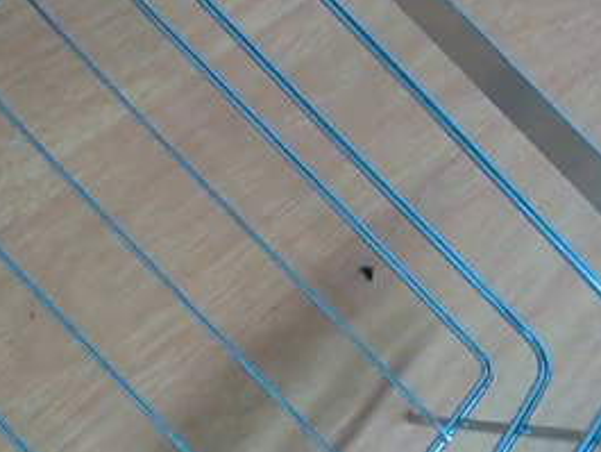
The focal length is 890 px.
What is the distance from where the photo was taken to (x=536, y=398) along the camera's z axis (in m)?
0.263

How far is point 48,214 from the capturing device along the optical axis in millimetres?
275

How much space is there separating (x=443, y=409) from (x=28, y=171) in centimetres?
15.9

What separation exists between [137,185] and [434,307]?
10.6cm

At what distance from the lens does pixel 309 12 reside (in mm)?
331

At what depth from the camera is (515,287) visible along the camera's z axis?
0.333m

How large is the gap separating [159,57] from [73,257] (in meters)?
0.077

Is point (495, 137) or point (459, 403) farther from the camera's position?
point (495, 137)

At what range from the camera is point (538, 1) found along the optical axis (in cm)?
37.6

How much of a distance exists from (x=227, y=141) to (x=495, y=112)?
11.3 cm

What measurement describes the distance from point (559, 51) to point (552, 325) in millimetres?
116

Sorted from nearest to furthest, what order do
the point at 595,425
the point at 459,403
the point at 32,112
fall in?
the point at 595,425 → the point at 32,112 → the point at 459,403

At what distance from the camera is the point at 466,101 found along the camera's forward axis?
1.139ft

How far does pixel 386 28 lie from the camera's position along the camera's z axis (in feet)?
1.124

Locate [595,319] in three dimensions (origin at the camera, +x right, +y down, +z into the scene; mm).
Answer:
(109, 34, 343)

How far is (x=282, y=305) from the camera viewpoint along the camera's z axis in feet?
0.974

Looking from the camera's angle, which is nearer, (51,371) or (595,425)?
(595,425)

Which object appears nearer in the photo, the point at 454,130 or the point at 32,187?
the point at 454,130

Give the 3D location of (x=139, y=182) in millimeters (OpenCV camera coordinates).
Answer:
(-53, -14, 289)

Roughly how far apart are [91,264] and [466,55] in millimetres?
132

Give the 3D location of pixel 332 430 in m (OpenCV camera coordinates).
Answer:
(0.010, 0.065, 0.293)

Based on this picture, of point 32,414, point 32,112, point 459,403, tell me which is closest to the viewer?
point 32,414

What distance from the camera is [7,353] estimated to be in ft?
0.854
